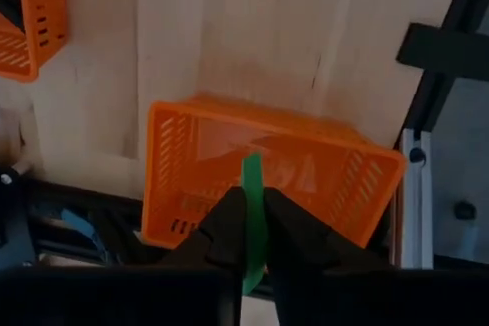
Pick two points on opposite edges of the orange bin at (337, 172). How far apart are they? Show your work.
True span ~ 15.5 cm
Edges: (147, 172), (403, 172)
Span in the image = 403 - 147 = 256 px
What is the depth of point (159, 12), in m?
0.223
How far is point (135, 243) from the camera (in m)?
0.253
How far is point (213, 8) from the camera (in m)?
0.216
